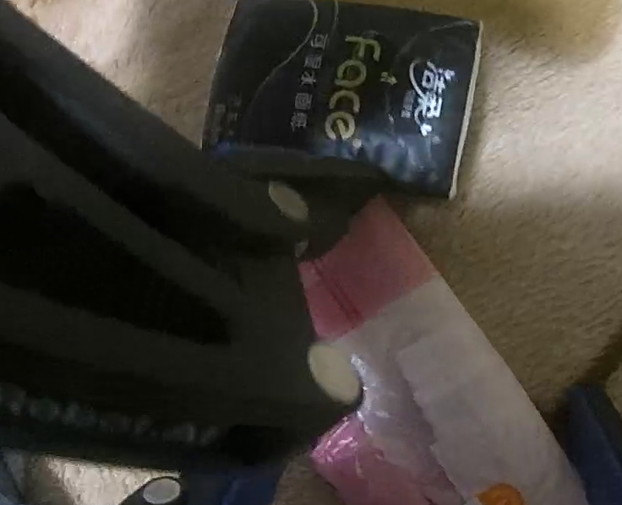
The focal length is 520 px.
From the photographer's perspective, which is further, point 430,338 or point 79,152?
point 430,338

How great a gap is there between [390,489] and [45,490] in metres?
0.13

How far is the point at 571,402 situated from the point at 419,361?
0.04 meters

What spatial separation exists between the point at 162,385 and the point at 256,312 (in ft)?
0.05

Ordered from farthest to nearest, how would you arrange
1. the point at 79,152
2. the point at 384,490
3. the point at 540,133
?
the point at 540,133
the point at 384,490
the point at 79,152

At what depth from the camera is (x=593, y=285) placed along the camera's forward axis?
0.368 ft

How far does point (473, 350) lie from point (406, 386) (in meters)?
0.02

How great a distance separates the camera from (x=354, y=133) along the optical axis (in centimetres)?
11.7

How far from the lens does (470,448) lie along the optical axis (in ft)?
0.33

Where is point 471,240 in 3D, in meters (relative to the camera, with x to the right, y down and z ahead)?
(0.040, -0.003, 0.126)

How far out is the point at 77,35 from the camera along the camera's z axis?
20.3 cm

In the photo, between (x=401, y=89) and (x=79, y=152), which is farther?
(x=401, y=89)

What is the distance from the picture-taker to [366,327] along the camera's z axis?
114 millimetres

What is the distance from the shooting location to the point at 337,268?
0.12m

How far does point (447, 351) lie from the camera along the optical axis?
108 millimetres

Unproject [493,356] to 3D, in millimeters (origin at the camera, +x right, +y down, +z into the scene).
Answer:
(39, 23, 107)

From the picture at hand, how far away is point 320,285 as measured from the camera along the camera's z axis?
121 mm

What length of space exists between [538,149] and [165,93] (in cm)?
12.3

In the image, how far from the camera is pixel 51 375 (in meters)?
0.04

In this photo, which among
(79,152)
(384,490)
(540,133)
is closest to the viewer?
(79,152)

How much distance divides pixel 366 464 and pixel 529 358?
4.6 cm

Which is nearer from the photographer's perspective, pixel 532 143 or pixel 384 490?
pixel 384 490

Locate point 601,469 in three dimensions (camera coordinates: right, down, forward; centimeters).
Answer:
(5.3, 4.2, 8.1)
